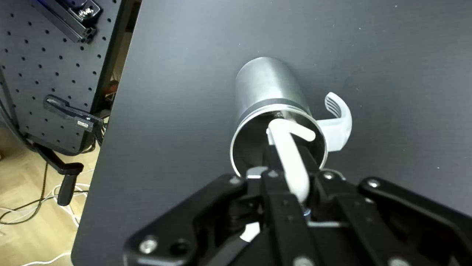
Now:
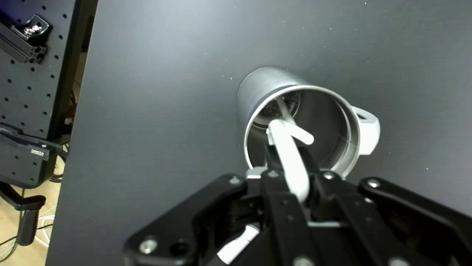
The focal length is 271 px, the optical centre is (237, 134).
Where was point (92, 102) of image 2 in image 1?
[132, 82]
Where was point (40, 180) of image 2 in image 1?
[80, 149]
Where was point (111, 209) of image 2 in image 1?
[141, 180]
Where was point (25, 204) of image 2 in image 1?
[66, 169]
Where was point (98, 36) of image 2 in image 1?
[143, 21]
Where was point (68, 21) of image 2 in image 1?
[117, 6]
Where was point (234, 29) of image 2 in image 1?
[269, 23]
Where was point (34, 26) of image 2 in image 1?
[87, 8]
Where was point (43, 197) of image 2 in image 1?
[82, 164]
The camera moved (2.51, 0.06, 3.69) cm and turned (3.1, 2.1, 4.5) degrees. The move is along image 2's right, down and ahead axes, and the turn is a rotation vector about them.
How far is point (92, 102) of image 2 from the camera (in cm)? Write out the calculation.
In image 1: (132, 82)
Lens distortion: small
Corrected for the turn = (132, 82) rotated by (-3.1, -2.1, -4.5) degrees = (118, 105)
Parallax in x = 118 - 92 = 26 px
Pixels from centre = 118 - 237 = -119 px
Depth = (focal length * move right - pixels from centre * move ahead) / parallax = (271 * 2.51 - (-119) * 3.69) / 26 = (680.21 - (-439.11)) / 26 = 1119.32 / 26 = 43.1 cm
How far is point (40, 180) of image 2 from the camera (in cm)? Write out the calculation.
In image 1: (80, 149)
Lens distortion: small
Corrected for the turn = (80, 149) rotated by (-3.1, -2.1, -4.5) degrees = (68, 177)
Parallax in x = 68 - 40 = 28 px
Pixels from centre = 68 - 237 = -169 px
Depth = (focal length * move right - pixels from centre * move ahead) / parallax = (271 * 2.51 - (-169) * 3.69) / 28 = (680.21 - (-623.61)) / 28 = 1303.82 / 28 = 46.6 cm
